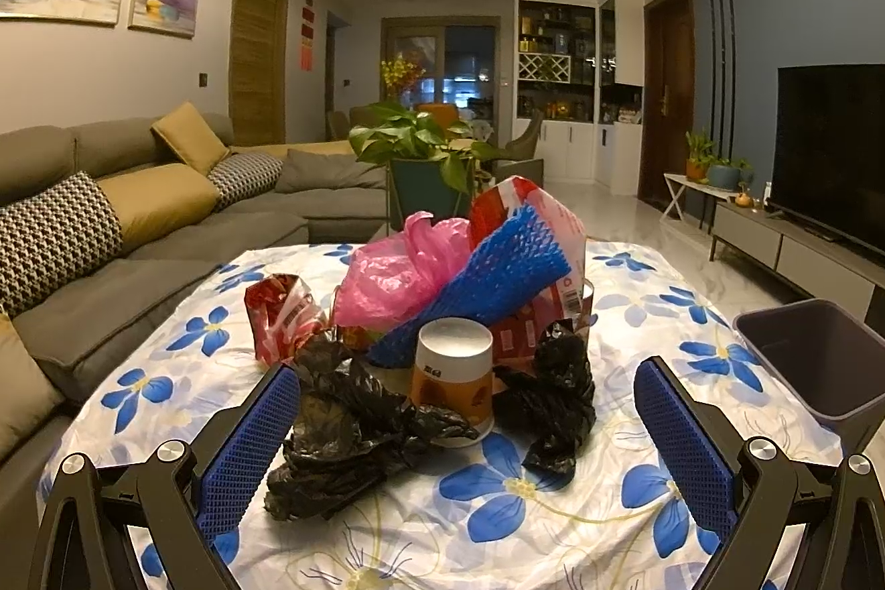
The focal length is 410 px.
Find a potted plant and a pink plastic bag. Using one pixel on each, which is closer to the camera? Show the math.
Potted plant: at (419, 148), depth ≈ 70.1 cm
Pink plastic bag: at (398, 269), depth ≈ 30.6 cm
Comparison: 30.6 < 70.1
Answer: pink plastic bag
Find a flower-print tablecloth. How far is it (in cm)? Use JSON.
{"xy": [539, 577], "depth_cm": 17.4}
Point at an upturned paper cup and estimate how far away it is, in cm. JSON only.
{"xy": [455, 376], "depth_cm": 25.8}
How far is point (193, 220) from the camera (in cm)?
143.0
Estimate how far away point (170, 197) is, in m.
1.299
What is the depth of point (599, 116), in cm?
458.2
